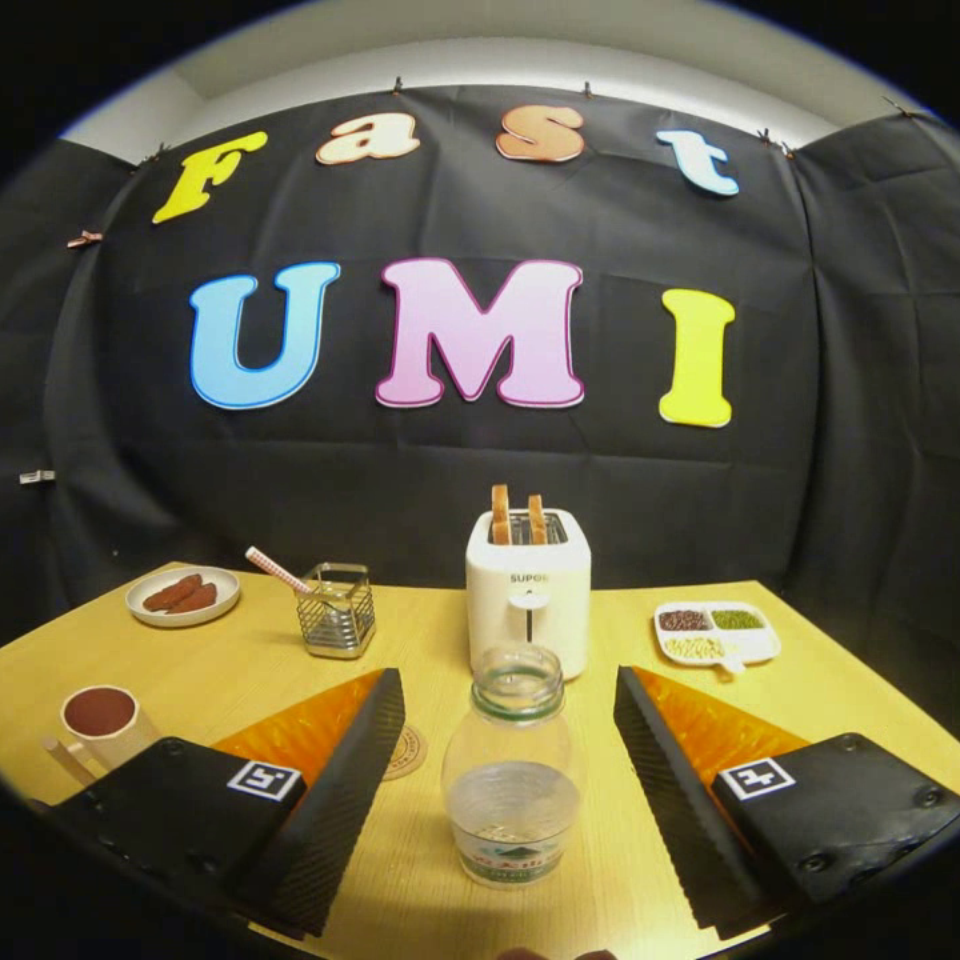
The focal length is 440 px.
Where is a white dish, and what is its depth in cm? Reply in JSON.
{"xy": [750, 644], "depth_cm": 42.3}
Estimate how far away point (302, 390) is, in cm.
64.7
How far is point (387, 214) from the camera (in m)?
0.593
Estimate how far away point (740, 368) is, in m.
0.684
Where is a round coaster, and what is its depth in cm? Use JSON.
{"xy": [412, 744], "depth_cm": 28.1}
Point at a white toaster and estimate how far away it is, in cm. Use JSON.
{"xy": [531, 578], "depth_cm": 36.5}
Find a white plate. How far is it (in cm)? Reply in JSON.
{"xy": [158, 582], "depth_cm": 53.5}
